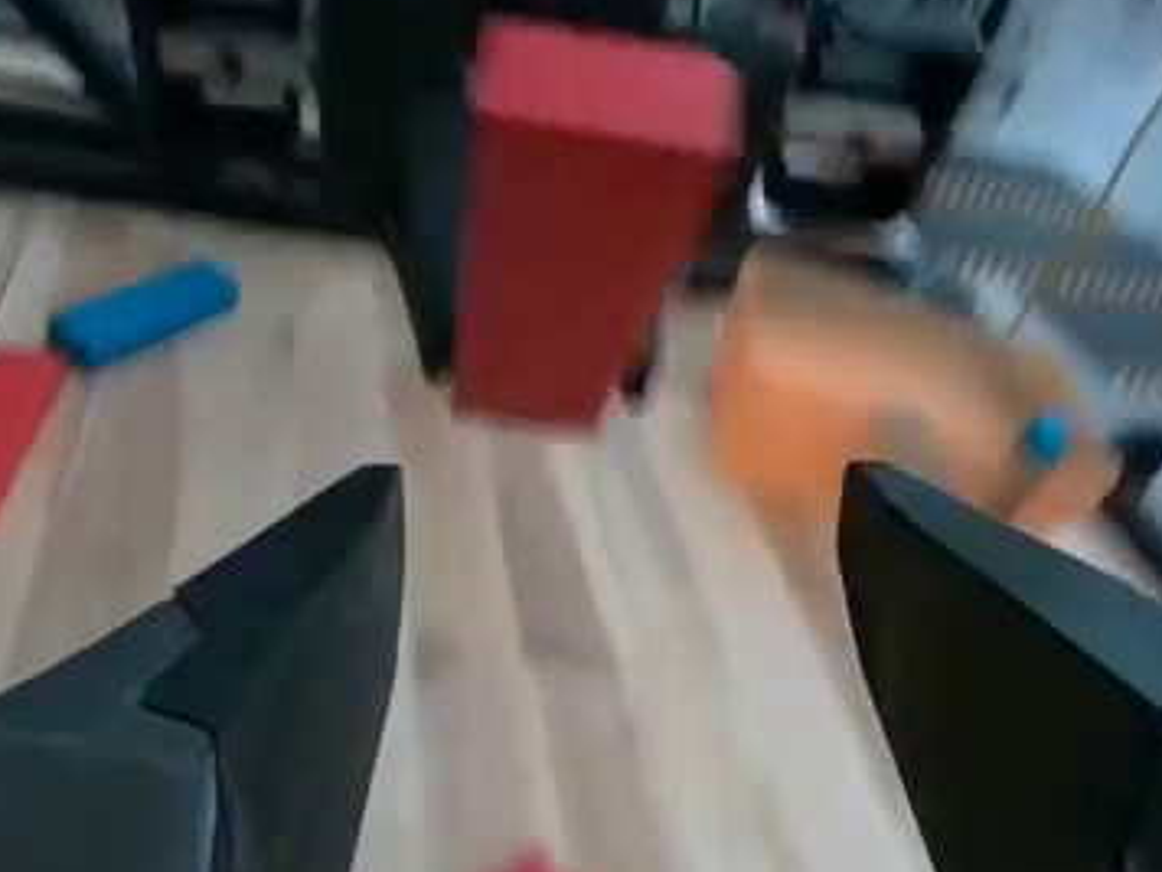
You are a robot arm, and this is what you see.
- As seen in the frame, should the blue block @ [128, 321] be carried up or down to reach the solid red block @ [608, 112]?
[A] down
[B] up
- [B]
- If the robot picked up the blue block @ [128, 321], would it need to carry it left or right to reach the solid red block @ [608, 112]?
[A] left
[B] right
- [B]
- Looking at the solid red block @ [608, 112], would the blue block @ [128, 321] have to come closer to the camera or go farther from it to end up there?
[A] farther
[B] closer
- [B]
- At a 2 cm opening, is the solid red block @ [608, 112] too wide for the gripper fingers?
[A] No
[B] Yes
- [B]
